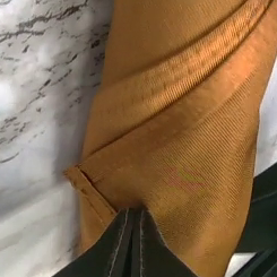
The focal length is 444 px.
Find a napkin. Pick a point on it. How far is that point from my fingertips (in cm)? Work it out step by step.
Where the fingertips would meet: pixel (134, 219), depth ≈ 14.9 cm
Napkin: pixel (196, 56), depth ≈ 12.3 cm
Forward = object depth - fingertip depth = 12.3 - 14.9 = -2.6 cm
Right of the fingertips ≈ 1.8 cm
Down from the fingertips ≈ -4.8 cm
Total distance = sqrt(forward^2 + right^2 + down^2) = sqrt((-2.6)^2 + 1.8^2 + (-4.8)^2) = 5.7 cm
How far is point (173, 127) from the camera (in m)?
0.132
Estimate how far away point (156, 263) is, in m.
0.095
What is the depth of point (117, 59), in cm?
12.9
